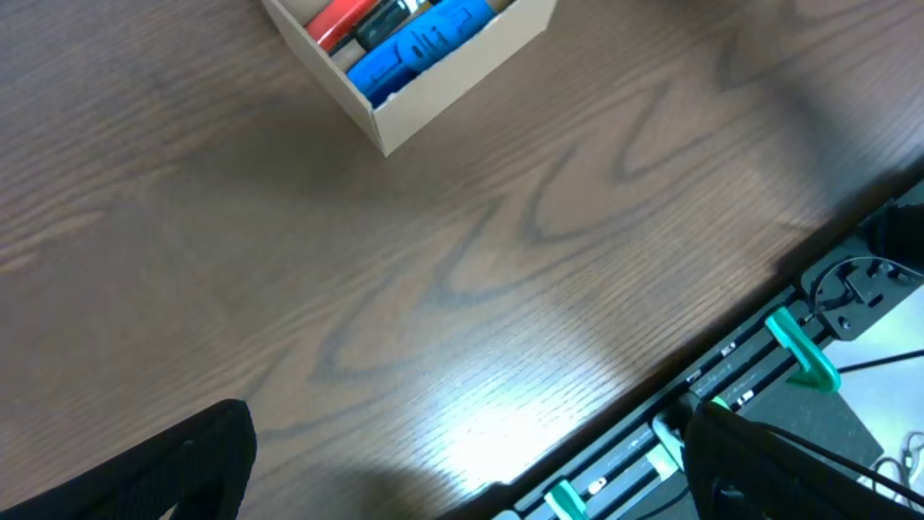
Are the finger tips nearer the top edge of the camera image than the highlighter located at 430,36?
nope
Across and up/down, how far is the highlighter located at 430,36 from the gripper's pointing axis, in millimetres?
29 mm left / 68 mm up
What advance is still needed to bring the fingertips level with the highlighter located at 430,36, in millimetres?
approx. 362 mm
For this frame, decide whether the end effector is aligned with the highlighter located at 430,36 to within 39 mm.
nope
